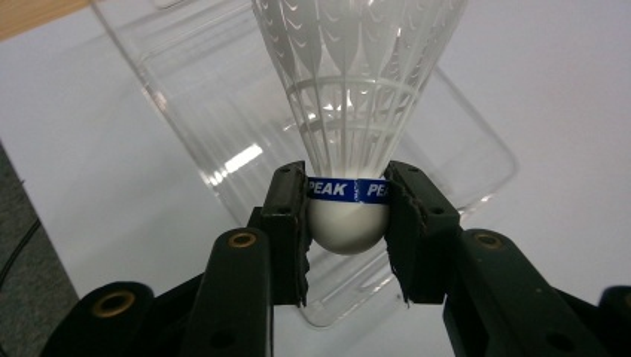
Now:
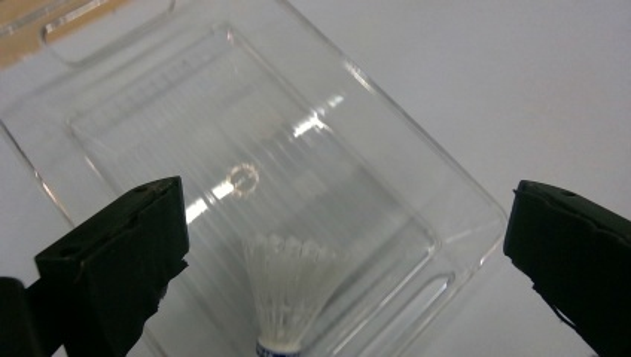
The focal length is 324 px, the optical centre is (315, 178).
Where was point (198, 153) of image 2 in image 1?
[254, 99]
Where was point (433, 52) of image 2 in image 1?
[463, 37]
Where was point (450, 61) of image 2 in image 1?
[476, 46]
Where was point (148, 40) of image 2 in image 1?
out of view
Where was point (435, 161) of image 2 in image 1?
[455, 129]
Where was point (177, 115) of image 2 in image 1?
[238, 64]
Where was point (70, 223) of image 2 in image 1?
[141, 144]
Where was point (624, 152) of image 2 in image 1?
[618, 141]
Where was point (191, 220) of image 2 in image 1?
[244, 153]
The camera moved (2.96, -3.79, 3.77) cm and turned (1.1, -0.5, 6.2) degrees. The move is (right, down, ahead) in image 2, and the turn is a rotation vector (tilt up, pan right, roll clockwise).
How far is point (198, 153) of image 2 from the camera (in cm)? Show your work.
In image 1: (254, 99)
Lens distortion: small
Without the rotation = (254, 99) rotated by (-1.1, 0.5, -6.2) degrees = (249, 113)
Disparity in x = 249 − 198 = 51 px
Pixels from centre = 249 − 315 = -66 px
Depth = (focal length × move right − pixels from centre × move ahead) / disparity = (324 × 2.96 − (-66) × 3.77) / 51 = (959.04 − (-248.82)) / 51 = 1207.86 / 51 = 23.7 cm
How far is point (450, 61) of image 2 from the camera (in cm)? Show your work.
In image 1: (476, 46)
Lens distortion: small
Without the rotation = (476, 46) rotated by (-1.1, 0.5, -6.2) degrees = (463, 36)
Disparity in y = 36 − 61 = -25 px
Pixels from centre = 36 − 178 = -142 px
Depth = (focal length × move down − pixels from centre × move ahead) / disparity = (324 × (-3.79) − (-142) × 3.77) / (-25) = (-1227.96 − (-535.34)) / (-25) = -692.62 / (-25) = 27.7 cm
